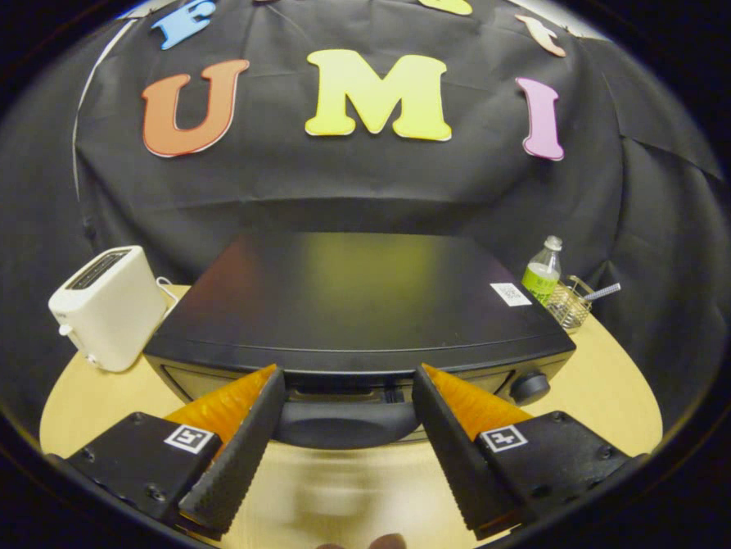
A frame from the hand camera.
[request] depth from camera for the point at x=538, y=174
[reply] About 58.9 cm.
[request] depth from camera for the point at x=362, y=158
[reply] About 55.3 cm.
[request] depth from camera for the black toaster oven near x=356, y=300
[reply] About 20.3 cm.
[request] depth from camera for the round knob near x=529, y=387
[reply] About 15.6 cm.
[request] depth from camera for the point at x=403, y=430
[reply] About 12.4 cm.
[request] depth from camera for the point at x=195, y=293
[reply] About 19.4 cm.
